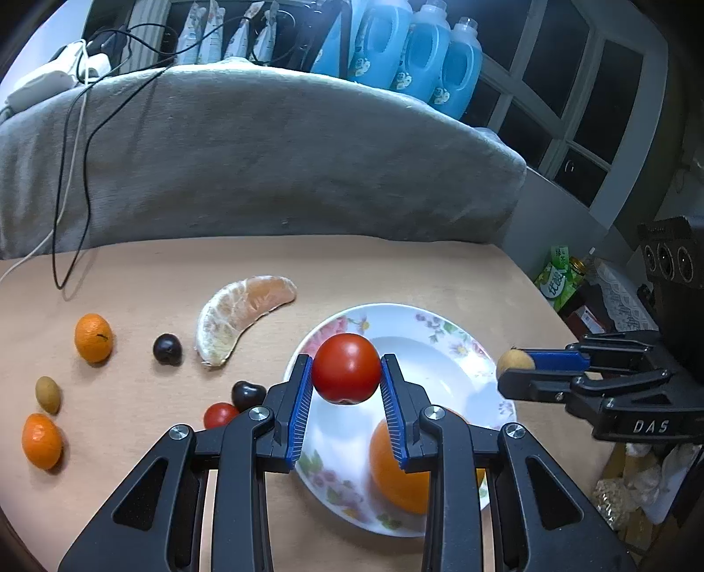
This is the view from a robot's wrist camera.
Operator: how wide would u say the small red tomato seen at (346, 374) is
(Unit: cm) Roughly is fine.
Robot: 3 cm
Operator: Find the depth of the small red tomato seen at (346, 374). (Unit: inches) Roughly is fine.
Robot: 4 in
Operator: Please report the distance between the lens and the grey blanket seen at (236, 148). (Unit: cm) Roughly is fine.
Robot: 22 cm
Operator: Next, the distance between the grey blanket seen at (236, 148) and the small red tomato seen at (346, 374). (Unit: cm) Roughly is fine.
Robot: 23 cm
